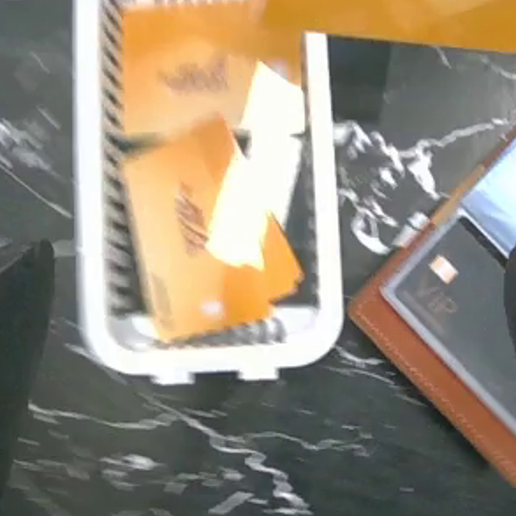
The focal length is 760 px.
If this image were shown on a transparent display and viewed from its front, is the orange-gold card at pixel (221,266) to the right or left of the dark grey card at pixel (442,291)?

left

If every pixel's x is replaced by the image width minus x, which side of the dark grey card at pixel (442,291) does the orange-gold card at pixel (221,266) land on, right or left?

right

